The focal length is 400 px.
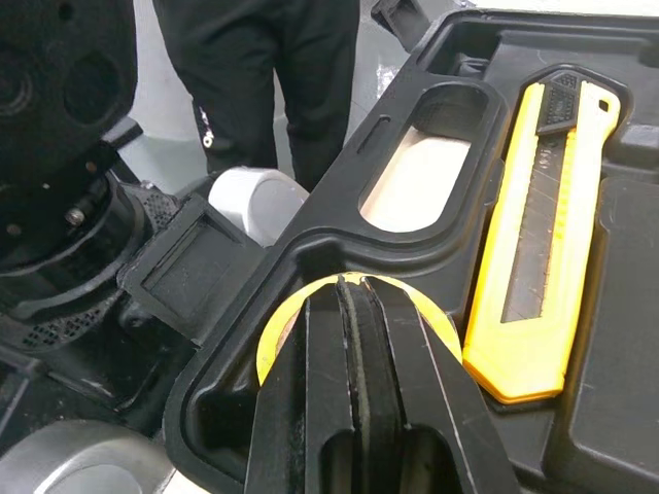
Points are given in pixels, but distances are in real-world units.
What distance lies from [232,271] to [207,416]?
0.125 ft

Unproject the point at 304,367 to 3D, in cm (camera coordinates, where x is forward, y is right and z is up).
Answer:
(6.6, -0.4, -1.9)

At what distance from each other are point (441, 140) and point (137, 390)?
222 mm

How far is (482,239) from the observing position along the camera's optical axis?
12.3 cm

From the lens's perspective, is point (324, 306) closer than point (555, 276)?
Yes

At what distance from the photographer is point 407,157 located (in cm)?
15.1

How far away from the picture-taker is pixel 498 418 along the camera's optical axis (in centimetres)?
9.0

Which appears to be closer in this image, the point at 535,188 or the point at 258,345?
the point at 258,345

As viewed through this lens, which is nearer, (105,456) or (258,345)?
(258,345)

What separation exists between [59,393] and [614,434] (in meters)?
0.26

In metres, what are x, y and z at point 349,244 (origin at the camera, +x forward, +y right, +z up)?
(0.118, 0.005, 0.002)

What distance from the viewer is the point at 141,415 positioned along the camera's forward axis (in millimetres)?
249

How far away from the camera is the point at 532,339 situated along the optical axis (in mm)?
97

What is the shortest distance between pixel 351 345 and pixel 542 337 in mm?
55

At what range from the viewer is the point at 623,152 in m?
0.14

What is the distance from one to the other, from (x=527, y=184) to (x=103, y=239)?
19.0 centimetres

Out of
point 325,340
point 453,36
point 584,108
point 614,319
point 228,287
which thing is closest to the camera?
point 325,340

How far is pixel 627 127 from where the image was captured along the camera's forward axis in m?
0.14

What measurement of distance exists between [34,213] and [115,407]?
129 mm

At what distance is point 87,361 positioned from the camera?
21.4 cm

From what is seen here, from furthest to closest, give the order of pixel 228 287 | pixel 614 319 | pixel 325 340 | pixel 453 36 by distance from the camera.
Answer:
1. pixel 453 36
2. pixel 228 287
3. pixel 614 319
4. pixel 325 340

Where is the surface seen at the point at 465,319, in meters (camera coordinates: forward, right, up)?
(0.108, 0.036, -0.019)

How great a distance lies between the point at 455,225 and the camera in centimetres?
11.7
